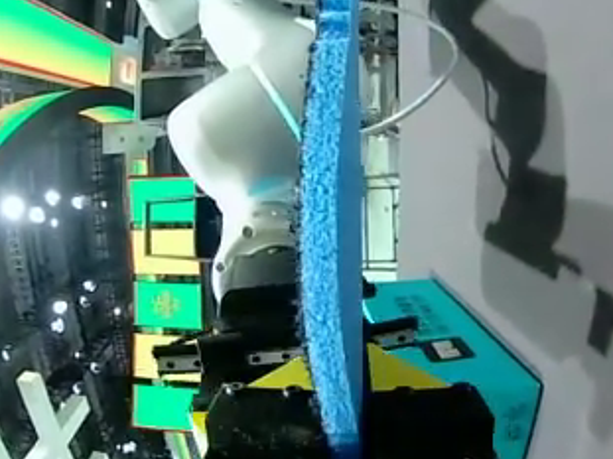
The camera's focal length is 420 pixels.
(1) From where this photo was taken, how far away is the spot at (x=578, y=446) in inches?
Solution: 11.0
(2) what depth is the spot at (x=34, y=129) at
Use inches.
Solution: 173.8
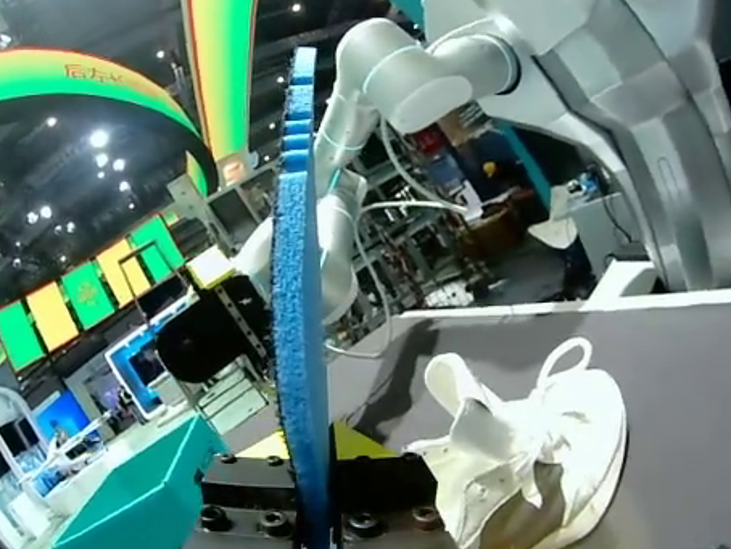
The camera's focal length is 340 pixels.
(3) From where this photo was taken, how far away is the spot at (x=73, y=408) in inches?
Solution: 170.6
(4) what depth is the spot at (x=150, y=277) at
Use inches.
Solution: 89.7
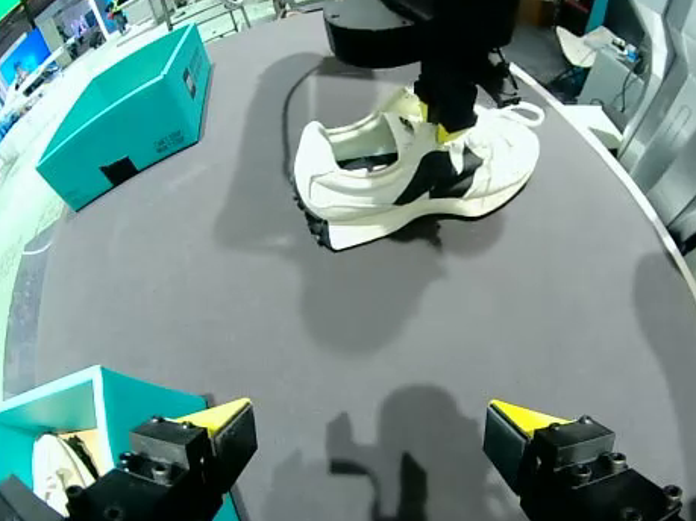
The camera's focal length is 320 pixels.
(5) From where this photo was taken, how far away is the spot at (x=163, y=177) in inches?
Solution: 17.3
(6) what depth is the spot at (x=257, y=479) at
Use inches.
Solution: 9.0
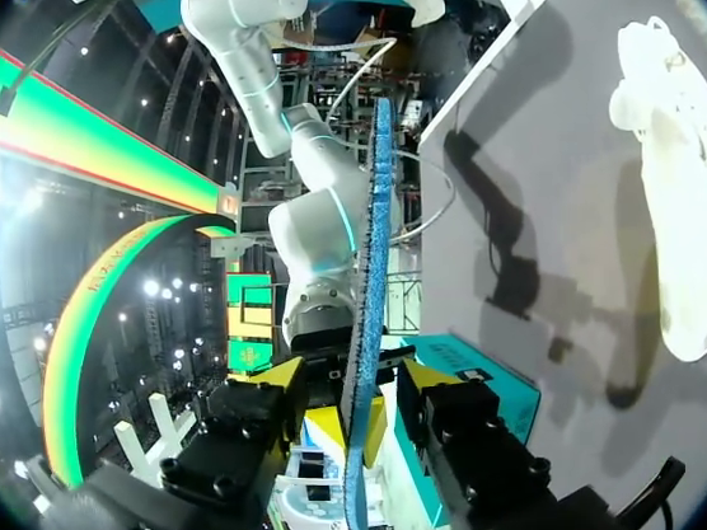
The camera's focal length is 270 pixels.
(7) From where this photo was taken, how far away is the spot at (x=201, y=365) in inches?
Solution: 228.2
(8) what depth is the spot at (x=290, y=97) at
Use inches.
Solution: 84.6
